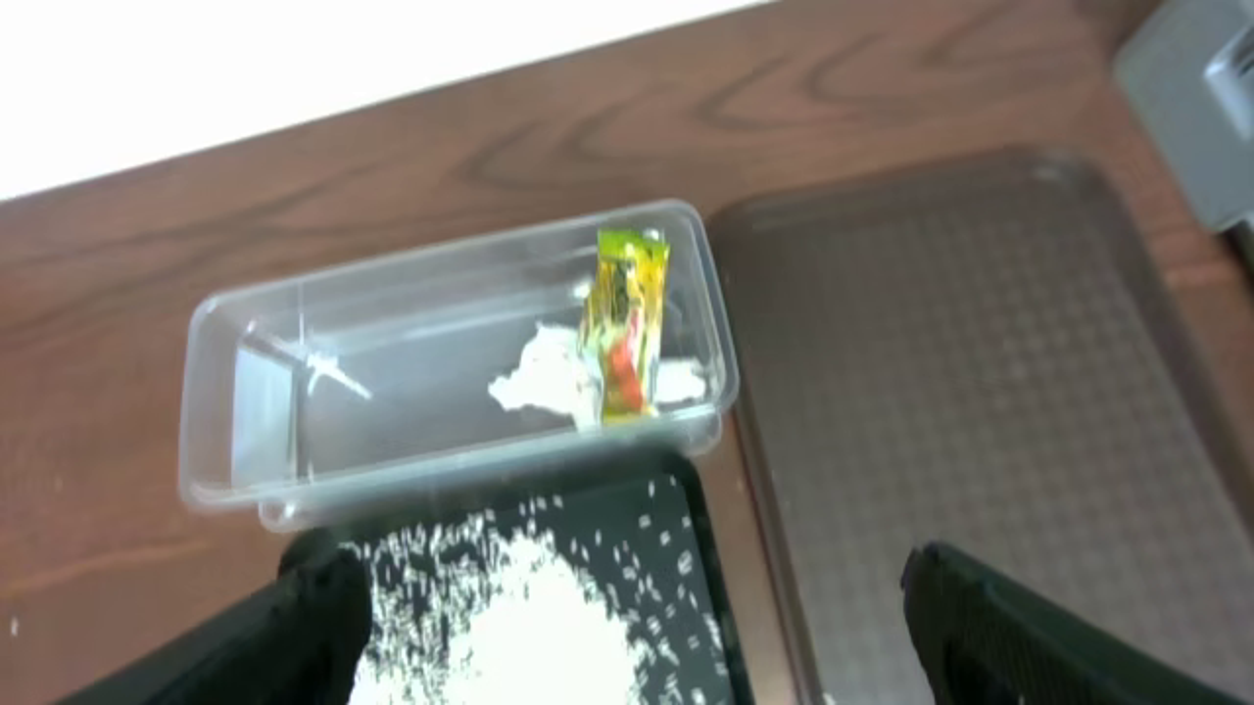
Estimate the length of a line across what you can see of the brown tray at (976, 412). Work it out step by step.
Actual size ≈ 30.4 cm
Edge pixels: (757, 494), (1217, 407)
Apparent size = √((1217 - 757)² + (494 - 407)²) = 468 px
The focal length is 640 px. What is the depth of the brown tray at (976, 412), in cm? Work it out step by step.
Depth = focal length · actual size / apparent size = 640 · 30.4 / 468 = 41.6 cm
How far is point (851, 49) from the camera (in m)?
0.53
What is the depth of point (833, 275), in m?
0.46
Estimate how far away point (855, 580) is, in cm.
39.6
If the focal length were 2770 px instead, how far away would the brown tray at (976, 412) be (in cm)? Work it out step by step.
Depth = focal length · actual size / apparent size = 2770 · 30.4 / 468 = 179.9 cm
